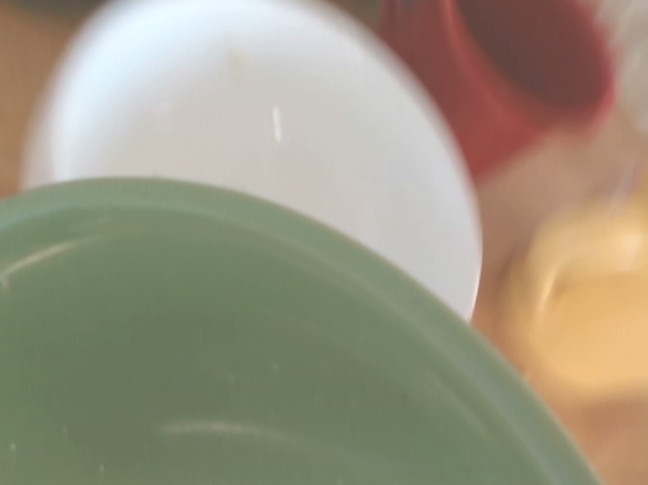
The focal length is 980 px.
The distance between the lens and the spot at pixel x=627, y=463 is 42 cm.
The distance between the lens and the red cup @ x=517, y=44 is 42 cm.
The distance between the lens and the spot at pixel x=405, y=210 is 34 cm.
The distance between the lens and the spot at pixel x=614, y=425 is 43 cm.
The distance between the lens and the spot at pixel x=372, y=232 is 34 cm.
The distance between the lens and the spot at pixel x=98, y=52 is 26 cm.
